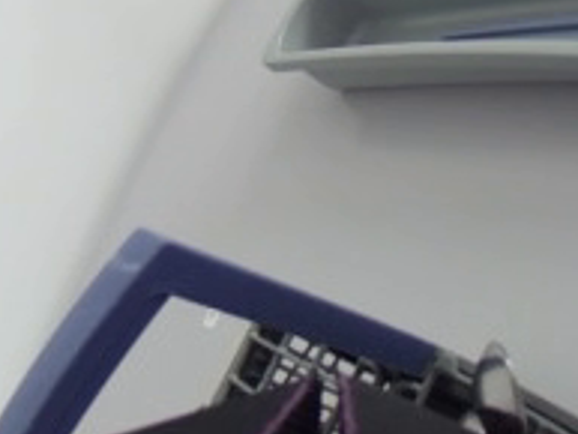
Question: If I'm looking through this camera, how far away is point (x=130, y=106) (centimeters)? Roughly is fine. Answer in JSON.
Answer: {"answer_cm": 74}

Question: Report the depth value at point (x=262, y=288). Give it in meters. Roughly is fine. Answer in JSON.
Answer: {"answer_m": 0.15}

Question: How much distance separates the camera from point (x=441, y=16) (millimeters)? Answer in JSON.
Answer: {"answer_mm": 456}

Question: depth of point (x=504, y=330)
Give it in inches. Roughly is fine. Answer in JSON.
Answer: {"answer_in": 12}

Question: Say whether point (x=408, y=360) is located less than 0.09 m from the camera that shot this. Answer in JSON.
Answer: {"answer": false}

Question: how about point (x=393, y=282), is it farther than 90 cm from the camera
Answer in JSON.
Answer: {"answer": false}

